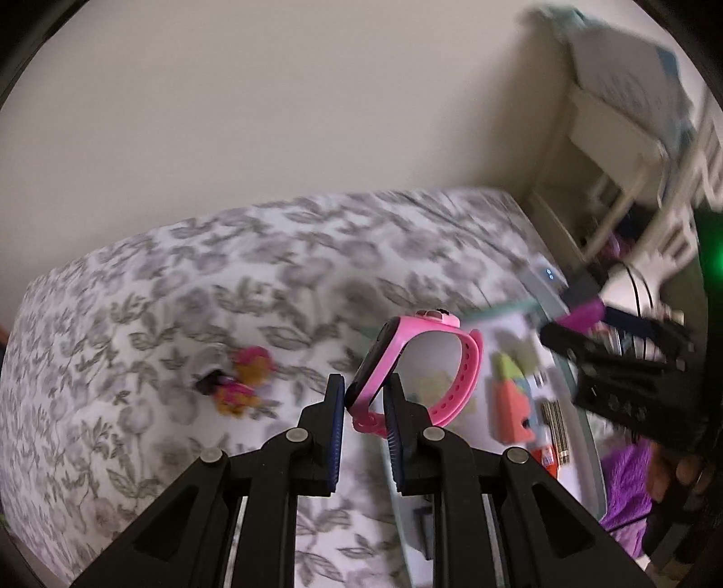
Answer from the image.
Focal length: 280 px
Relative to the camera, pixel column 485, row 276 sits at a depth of 34.9 cm.
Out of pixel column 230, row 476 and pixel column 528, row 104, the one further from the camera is pixel column 528, row 104.
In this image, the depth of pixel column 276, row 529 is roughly 4.3 cm.
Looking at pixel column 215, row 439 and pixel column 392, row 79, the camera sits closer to pixel column 215, row 439.
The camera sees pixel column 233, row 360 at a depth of 28.0 cm.
